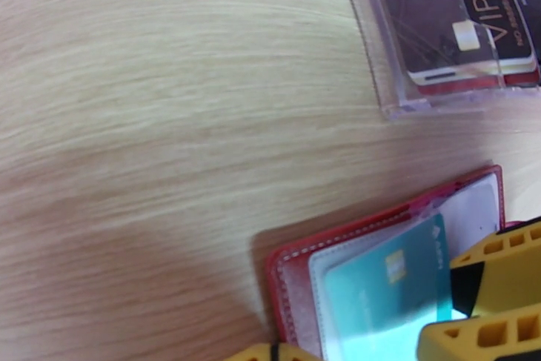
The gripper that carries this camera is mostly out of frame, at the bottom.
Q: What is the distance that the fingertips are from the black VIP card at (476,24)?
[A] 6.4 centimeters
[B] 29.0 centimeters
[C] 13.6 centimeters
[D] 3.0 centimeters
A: C
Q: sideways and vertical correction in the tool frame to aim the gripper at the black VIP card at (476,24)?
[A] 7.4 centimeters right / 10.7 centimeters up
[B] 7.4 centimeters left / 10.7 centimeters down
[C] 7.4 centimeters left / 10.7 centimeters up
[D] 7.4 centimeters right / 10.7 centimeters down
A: A
